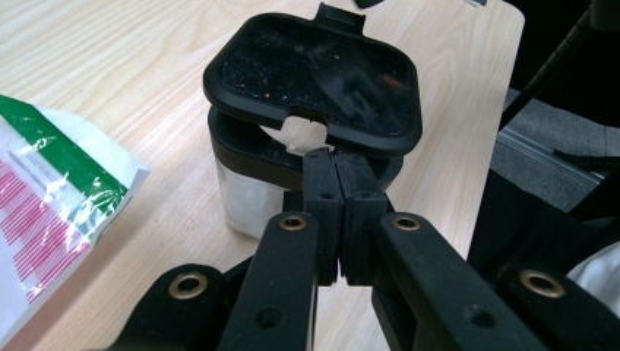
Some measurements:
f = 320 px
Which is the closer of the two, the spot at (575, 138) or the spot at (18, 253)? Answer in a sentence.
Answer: The nearer one is the spot at (18, 253).
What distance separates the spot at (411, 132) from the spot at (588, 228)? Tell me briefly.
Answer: 312 mm or so.
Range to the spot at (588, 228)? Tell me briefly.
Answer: Maybe 309 mm.
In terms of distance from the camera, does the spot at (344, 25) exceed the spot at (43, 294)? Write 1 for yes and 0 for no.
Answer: 1
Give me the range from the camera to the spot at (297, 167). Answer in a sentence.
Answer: It's about 108 mm away.
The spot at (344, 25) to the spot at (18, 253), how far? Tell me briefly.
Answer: Estimated: 163 mm.
